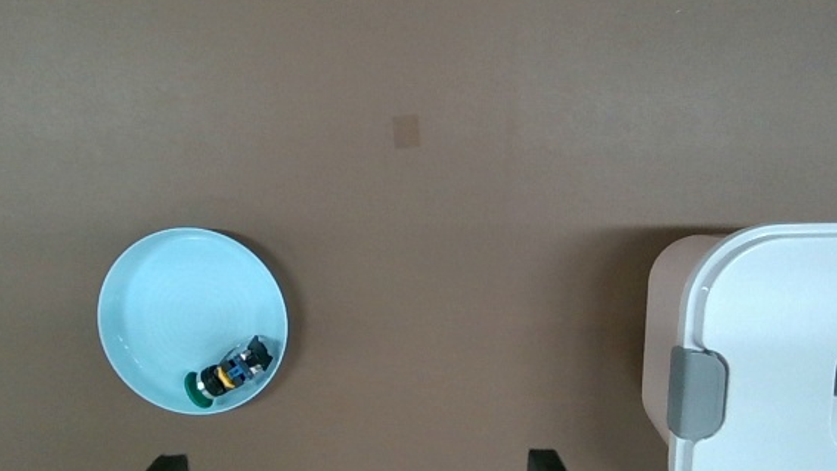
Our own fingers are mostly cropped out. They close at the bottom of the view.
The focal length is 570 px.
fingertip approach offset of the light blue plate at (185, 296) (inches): 15.6
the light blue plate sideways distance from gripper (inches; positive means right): -7.9
